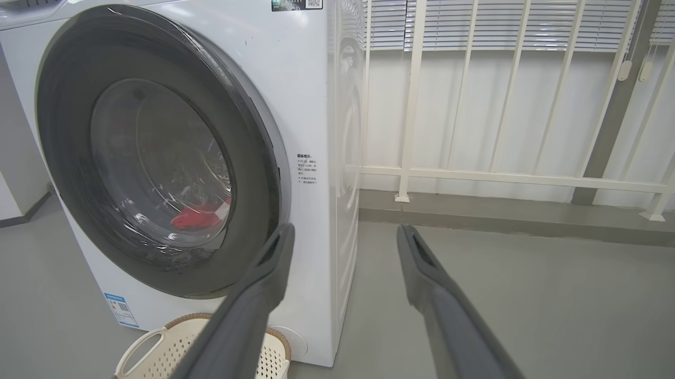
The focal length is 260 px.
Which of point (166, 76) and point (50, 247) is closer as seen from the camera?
point (166, 76)

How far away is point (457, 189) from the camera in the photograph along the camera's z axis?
1458 millimetres

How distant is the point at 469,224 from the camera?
1227 millimetres

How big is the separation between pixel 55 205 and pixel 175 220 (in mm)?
1629

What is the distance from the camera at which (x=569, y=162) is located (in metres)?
1.28

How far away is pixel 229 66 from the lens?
1.127 ft

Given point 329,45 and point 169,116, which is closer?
point 329,45

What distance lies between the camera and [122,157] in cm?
52.5

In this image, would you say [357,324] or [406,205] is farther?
[406,205]

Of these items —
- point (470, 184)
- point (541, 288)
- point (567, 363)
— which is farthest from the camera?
point (470, 184)

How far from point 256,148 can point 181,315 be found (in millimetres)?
507

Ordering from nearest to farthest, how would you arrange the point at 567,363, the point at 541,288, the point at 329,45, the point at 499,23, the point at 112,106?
the point at 329,45 → the point at 112,106 → the point at 567,363 → the point at 541,288 → the point at 499,23

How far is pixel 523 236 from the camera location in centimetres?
117.1

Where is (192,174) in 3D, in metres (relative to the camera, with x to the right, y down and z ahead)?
(-0.302, -0.075, 0.546)

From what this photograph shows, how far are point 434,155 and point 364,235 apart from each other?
622 mm

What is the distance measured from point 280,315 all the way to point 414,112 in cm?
107.6

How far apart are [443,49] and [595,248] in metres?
1.11

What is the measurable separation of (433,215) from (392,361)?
782 millimetres

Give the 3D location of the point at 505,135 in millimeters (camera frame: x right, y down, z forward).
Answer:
(869, -378, 1290)

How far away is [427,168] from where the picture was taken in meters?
1.35

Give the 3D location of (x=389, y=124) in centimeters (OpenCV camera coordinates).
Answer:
(28.9, -45.7, 137.7)

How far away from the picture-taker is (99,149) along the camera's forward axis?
1.587ft

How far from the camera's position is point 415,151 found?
141.9cm
